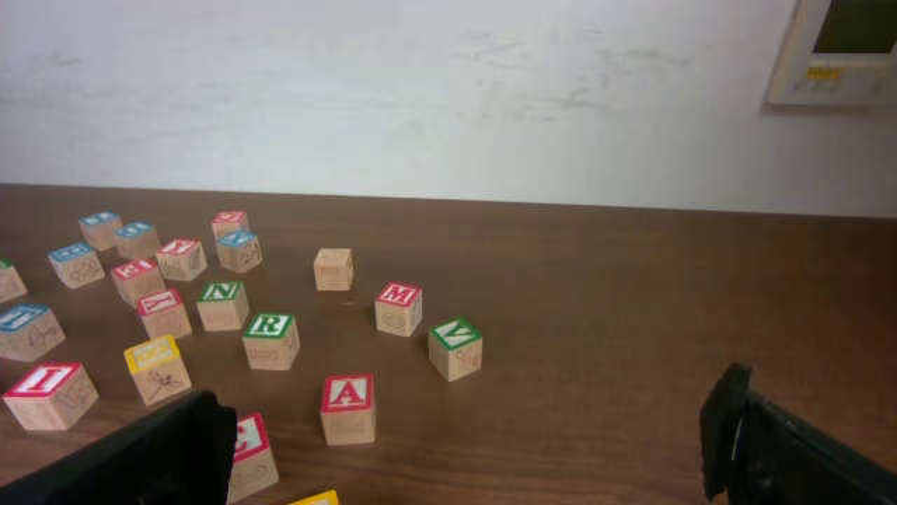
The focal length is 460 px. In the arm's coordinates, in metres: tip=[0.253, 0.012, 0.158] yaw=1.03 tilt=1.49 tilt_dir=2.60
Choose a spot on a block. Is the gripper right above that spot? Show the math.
Block: pixel (53, 394)
Spot straight below the gripper: below the picture
Error right in the picture: about -0.247 m
Error up in the picture: about 0.135 m
Picture right, in the arm's axes = (cos(yaw), sin(yaw)) = (cos(1.03), sin(1.03)) = (0.515, 0.857)
Picture up, in the arm's axes = (-sin(yaw), cos(yaw)) = (-0.857, 0.515)
Move = error right * picture right + error up * picture up = -0.247 * (0.515, 0.857) + 0.135 * (-0.857, 0.515) = (-0.243, -0.142) m
New position = tip + move = (0.253, 0.012) + (-0.243, -0.142) = (0.010, -0.130) m
Distance to move = sqrt((-0.243)^2 + (-0.142)^2) = 0.281 m
Lined up (within 0.02 m)? 0.281 >= 0.02, so no
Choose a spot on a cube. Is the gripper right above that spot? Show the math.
Cube: pixel (154, 359)
Spot straight below the gripper: below the picture
Error right in the picture: about -0.200 m
Error up in the picture: about 0.166 m
Picture right, in the arm's axes = (cos(yaw), sin(yaw)) = (cos(1.03), sin(1.03)) = (0.515, 0.857)
Picture up, in the arm's axes = (-sin(yaw), cos(yaw)) = (-0.857, 0.515)
Move = error right * picture right + error up * picture up = -0.200 * (0.515, 0.857) + 0.166 * (-0.857, 0.515) = (-0.245, -0.086) m
New position = tip + move = (0.253, 0.012) + (-0.245, -0.086) = (0.008, -0.074) m
Distance to move = sqrt((-0.245)^2 + (-0.086)^2) = 0.260 m
Lined up (within 0.02 m)? 0.260 >= 0.02, so no
